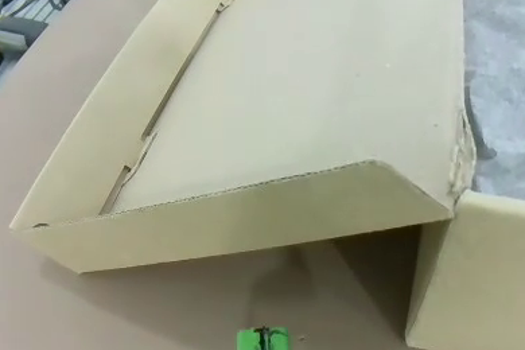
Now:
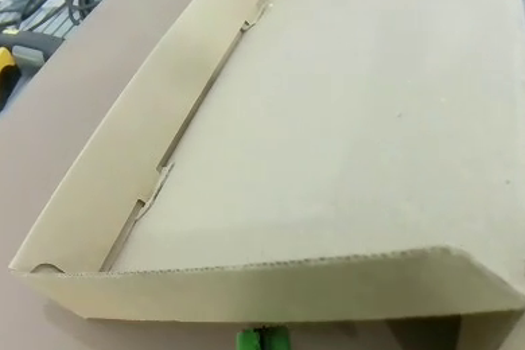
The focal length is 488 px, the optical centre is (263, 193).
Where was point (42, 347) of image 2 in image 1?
[38, 303]
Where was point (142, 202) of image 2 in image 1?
[128, 168]
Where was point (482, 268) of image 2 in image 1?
[406, 180]
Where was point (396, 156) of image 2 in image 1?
[348, 110]
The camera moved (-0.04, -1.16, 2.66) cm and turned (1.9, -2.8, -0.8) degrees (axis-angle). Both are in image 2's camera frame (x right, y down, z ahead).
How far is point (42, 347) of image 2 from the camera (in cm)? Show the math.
In image 1: (38, 303)
Lens distortion: too large to triangulate
Depth ≈ 22.9 cm
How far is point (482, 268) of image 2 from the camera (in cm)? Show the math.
In image 1: (406, 180)
Lens distortion: too large to triangulate
Depth ≈ 7.6 cm
